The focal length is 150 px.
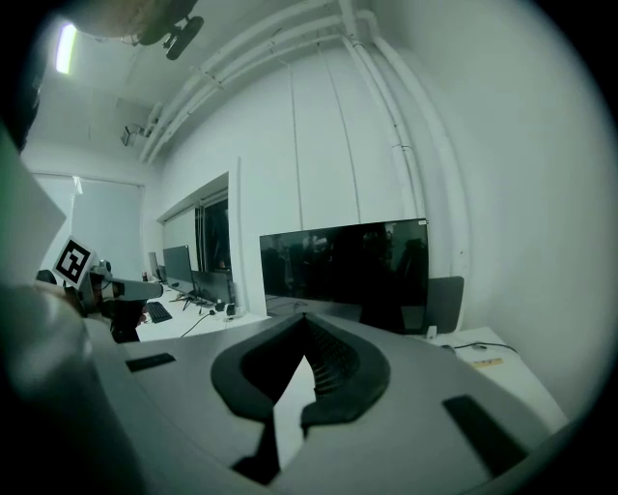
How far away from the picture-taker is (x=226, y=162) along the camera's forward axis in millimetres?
1012

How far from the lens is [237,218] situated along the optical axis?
953mm

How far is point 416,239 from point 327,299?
1.150 ft

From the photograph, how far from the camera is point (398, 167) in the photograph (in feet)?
1.686

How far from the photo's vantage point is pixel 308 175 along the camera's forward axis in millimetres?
767

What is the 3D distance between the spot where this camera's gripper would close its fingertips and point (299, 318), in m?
0.008

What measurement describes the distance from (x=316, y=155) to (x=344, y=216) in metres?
0.385

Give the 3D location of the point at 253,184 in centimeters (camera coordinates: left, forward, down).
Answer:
(36.5, 92.0, -39.8)

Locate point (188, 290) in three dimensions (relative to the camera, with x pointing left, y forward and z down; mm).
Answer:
(875, 879, 353)

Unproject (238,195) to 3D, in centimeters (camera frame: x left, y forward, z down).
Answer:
(49.5, 96.2, -33.6)

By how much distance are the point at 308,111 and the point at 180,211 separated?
202.7 centimetres

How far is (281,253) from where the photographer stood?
0.577 m

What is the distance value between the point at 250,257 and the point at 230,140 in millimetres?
1029

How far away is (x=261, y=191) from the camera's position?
2.935 feet

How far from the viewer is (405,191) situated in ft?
1.658

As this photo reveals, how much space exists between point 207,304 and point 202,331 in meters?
0.424

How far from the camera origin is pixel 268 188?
870 mm

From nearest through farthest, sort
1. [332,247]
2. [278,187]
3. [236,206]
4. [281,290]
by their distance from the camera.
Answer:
[332,247] < [281,290] < [278,187] < [236,206]

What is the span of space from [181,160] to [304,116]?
1838mm

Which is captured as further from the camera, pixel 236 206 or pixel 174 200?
pixel 174 200

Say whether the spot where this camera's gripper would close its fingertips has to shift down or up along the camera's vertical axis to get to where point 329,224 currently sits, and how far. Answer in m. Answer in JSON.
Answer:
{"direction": "up", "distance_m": 0.145}

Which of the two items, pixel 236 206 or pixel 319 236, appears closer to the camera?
pixel 319 236

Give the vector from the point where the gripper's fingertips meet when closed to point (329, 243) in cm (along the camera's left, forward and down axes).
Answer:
(-8.3, 38.5, -5.2)

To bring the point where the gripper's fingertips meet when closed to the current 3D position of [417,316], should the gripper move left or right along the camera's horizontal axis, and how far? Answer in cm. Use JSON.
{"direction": "right", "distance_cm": 35.5}

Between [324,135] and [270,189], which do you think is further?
[270,189]

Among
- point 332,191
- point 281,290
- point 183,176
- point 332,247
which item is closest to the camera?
point 332,247

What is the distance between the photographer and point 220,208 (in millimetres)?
1391
